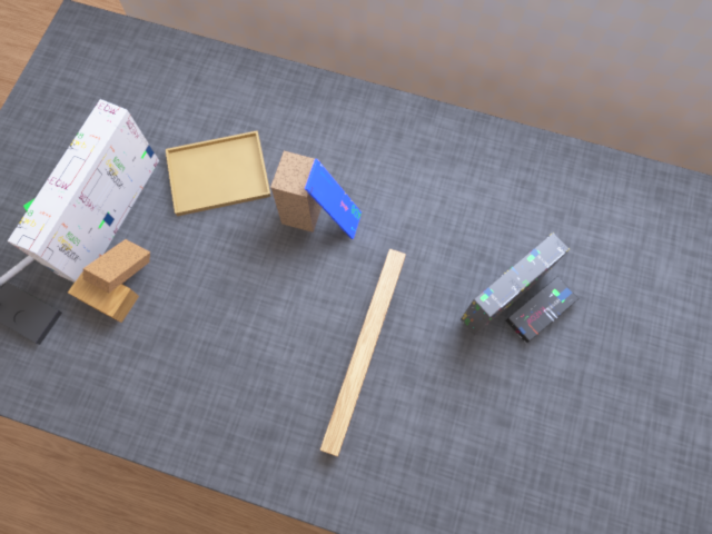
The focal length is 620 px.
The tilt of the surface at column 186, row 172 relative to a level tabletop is 0 degrees.
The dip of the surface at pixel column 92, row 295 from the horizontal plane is 0 degrees.
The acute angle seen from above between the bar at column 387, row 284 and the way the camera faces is 19 degrees.
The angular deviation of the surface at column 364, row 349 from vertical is 90 degrees.
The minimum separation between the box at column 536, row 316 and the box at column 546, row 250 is 12 millimeters.
